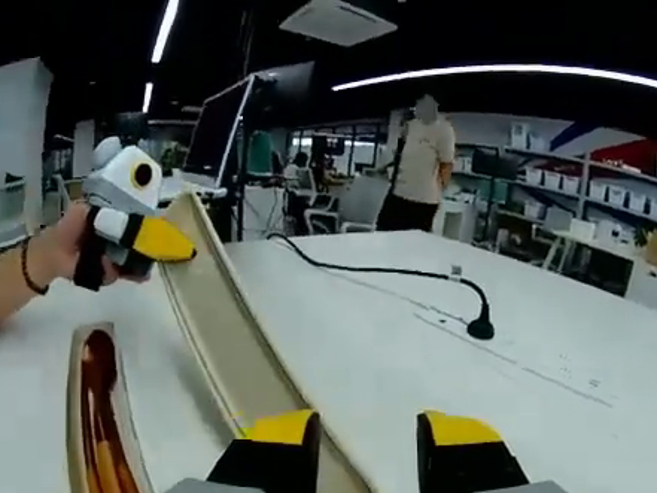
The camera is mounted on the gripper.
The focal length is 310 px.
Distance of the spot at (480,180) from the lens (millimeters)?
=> 3865 mm
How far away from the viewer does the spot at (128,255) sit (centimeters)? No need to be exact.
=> 20 cm
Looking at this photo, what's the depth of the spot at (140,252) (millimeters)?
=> 186 mm
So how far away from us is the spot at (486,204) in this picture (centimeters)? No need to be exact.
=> 379 cm
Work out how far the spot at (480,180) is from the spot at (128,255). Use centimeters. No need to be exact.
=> 437 cm
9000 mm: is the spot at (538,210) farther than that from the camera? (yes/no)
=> no
